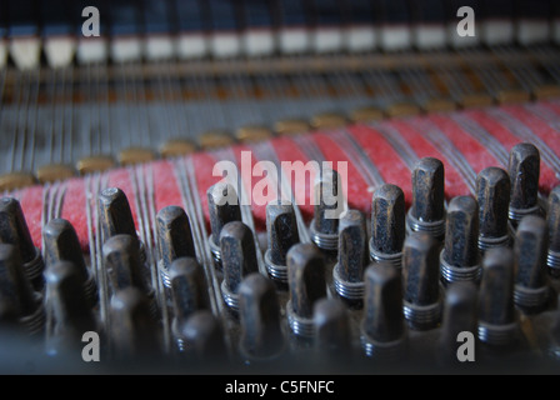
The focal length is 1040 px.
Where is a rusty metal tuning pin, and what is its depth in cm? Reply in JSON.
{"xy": [531, 264], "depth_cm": 21.1}
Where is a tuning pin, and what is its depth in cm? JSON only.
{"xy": [384, 314], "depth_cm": 20.1}
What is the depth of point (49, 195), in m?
0.265
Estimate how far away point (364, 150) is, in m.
0.278
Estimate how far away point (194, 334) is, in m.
0.193
